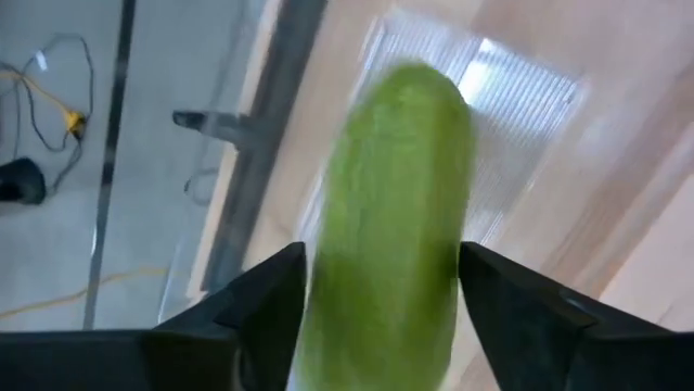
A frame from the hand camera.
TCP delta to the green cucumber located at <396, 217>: 0.002 m to the right, 0.019 m up, 0.010 m back.
